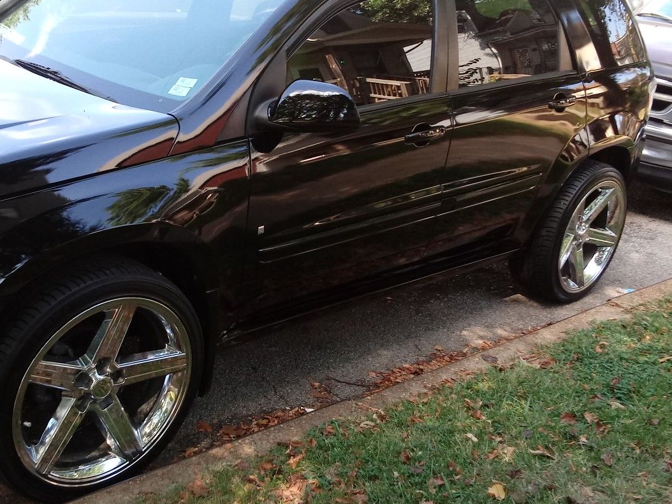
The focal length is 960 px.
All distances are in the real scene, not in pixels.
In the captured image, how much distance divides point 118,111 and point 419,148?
1.42 m

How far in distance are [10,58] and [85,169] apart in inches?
44.4

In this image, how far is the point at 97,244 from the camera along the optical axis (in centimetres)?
313

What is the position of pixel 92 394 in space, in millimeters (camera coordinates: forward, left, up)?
(3257, 835, -491)

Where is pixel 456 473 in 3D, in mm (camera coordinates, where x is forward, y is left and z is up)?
(3732, -462, -853)

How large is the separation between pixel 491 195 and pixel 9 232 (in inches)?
102

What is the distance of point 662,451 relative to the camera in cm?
410

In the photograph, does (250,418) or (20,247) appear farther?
(250,418)

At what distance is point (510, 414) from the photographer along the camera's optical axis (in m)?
4.23

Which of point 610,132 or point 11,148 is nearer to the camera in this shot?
point 11,148

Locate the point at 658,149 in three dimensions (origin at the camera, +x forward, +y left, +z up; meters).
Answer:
(7.35, -2.44, 0.78)

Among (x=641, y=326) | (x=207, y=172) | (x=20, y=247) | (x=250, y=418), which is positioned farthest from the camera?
(x=641, y=326)

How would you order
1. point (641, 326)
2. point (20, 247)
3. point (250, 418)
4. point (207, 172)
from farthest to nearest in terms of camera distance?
point (641, 326) → point (250, 418) → point (207, 172) → point (20, 247)

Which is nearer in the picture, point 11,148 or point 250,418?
point 11,148

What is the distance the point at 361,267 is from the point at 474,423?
0.83 meters

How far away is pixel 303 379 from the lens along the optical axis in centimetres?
448

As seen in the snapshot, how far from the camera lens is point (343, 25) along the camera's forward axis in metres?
3.94

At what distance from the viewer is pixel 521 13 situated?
4.85 m

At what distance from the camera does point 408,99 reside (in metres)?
4.18

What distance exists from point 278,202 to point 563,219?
219 centimetres

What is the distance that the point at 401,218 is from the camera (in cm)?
431

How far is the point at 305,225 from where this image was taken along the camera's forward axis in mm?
3849

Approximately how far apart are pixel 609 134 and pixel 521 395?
5.84ft
